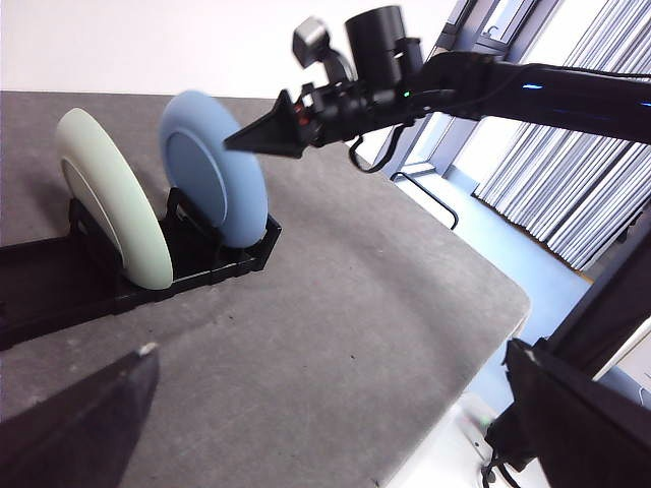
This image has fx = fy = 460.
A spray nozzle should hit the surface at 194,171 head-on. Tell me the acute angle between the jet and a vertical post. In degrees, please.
about 72°
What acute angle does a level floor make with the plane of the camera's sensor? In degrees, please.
about 58°
